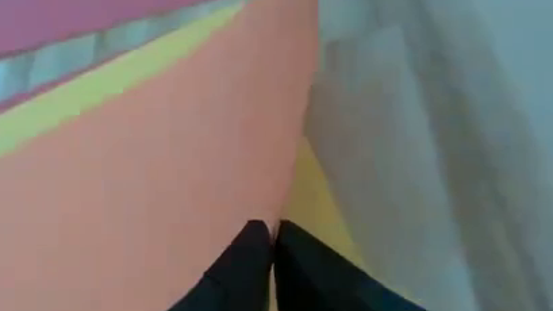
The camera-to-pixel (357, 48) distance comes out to 28.6 cm.
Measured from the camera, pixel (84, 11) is 36.2 cm away.
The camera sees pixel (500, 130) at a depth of 24.6 cm.
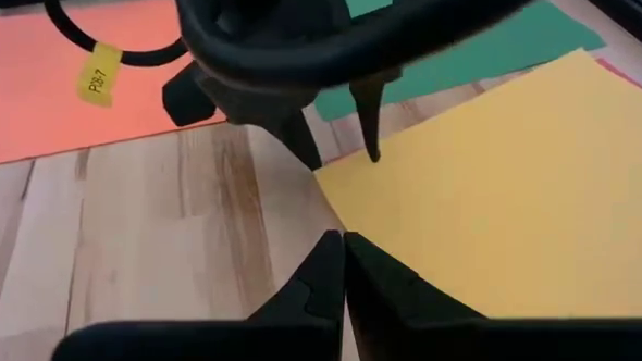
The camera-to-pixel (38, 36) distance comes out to 39.0 cm.
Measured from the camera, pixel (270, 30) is 13.2 cm away.
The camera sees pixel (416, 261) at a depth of 23.7 cm.
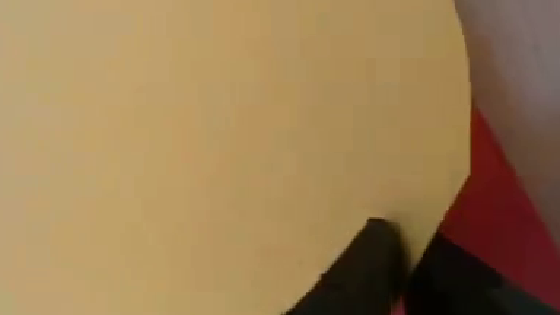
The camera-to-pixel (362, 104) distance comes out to 11.7 cm.
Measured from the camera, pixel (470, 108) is 10.7 cm away.
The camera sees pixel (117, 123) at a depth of 16.2 cm.
